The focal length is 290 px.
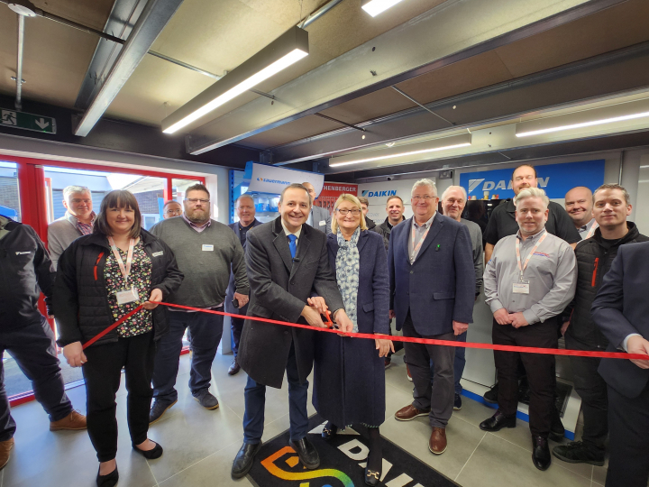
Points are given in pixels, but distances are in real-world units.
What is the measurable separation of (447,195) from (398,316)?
1.43m

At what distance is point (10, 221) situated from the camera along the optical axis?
234cm

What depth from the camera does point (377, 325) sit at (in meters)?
1.95

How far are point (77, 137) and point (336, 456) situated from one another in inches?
179

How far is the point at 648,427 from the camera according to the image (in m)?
1.25

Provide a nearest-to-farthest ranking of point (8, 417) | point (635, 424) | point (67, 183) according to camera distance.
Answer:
point (635, 424) < point (8, 417) < point (67, 183)

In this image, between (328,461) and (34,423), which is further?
(34,423)

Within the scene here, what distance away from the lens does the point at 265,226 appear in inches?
76.1

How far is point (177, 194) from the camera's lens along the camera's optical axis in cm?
514

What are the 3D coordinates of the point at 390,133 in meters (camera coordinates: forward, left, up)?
(4.11, -0.99, 1.60)

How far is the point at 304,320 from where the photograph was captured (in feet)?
6.77

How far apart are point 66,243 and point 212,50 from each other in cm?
238

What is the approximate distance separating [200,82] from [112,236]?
1839mm

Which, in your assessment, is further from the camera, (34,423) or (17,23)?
(34,423)

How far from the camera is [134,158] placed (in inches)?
171

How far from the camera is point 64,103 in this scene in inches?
140

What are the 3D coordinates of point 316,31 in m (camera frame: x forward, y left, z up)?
(2.12, 0.04, 1.57)

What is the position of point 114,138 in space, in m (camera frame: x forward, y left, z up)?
(4.02, 2.78, 1.40)

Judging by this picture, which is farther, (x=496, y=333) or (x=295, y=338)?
(x=496, y=333)

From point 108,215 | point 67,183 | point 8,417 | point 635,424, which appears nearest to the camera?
point 635,424

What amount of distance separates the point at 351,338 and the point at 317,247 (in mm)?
644

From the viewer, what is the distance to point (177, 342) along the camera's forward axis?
2.80 m

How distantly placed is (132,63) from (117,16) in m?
0.27
